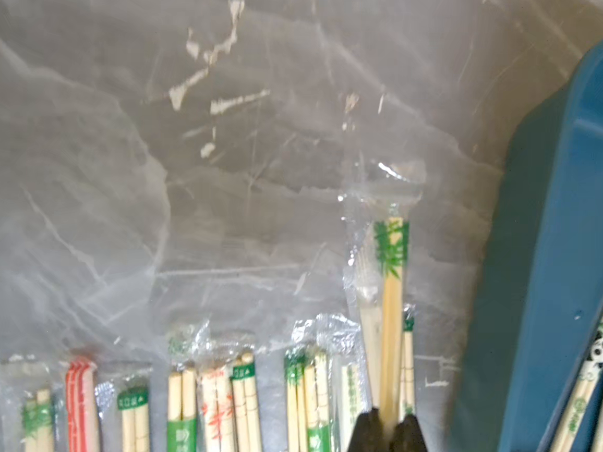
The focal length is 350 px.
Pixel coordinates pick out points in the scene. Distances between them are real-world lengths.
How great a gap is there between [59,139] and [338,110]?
124mm

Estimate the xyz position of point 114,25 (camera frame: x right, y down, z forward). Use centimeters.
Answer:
(-8.1, -8.5, 18.5)

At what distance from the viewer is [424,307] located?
17.8 centimetres

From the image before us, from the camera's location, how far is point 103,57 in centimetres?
18.4

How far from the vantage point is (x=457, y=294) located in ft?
0.59

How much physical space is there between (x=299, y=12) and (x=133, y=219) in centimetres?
12.5

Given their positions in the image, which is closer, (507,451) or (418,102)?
(507,451)

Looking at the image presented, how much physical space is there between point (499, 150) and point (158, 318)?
0.20 metres

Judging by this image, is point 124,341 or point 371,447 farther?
point 124,341

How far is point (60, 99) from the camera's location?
0.600ft

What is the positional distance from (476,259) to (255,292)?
11.9 cm

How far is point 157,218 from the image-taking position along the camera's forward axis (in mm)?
181

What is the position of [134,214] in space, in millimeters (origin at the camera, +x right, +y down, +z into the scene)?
(-72, -5, 181)

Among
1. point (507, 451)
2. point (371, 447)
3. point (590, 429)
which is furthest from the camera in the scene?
point (590, 429)

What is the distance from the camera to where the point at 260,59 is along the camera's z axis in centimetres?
18.5

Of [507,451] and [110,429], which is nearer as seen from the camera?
[507,451]

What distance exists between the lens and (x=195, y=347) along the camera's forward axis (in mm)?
177

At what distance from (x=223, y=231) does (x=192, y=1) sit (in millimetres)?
104

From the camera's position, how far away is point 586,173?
0.18 metres

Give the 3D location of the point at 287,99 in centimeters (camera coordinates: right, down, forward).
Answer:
(-0.5, -5.9, 18.4)

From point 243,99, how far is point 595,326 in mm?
232

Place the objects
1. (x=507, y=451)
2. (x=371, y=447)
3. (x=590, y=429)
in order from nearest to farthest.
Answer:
1. (x=371, y=447)
2. (x=507, y=451)
3. (x=590, y=429)

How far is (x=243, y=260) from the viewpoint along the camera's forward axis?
180mm
